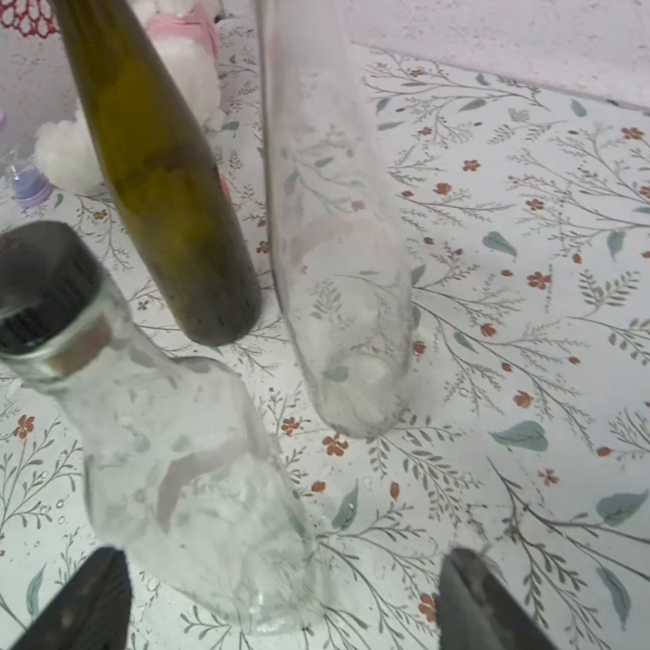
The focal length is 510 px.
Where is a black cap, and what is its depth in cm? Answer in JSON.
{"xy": [28, 285], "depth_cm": 10.5}
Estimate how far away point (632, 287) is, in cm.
38.5
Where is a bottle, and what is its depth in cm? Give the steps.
Position in the image: (155, 155)
Opposite edges: (82, 103), (165, 70)
Size in pixels = √((165 - 82)² + (103 - 70)²) = 89 px
True size ≈ 5.0 cm
Depth = focal length · true size / size in pixels = 510 · 5.0 / 89 = 28.7 cm
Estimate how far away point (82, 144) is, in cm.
54.5
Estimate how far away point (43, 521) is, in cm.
37.0
